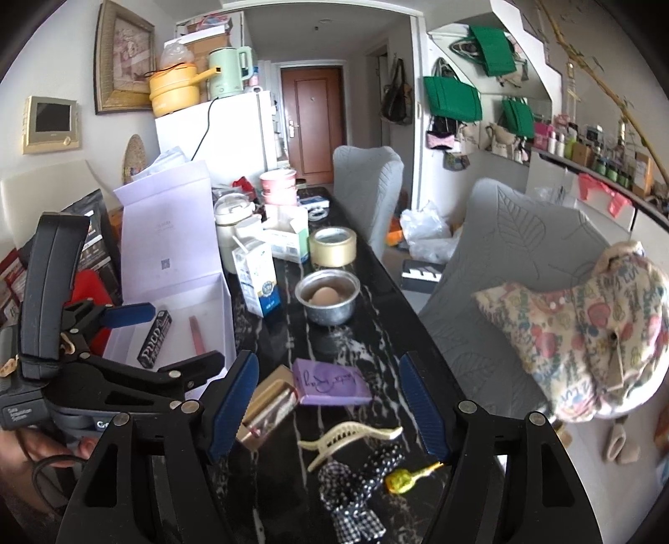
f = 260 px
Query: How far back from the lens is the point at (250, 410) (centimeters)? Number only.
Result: 24.4
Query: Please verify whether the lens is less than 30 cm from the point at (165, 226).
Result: No
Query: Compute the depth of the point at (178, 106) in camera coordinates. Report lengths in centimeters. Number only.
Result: 72.7
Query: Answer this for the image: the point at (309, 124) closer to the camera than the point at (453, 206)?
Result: No
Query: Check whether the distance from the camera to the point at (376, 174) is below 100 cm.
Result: Yes
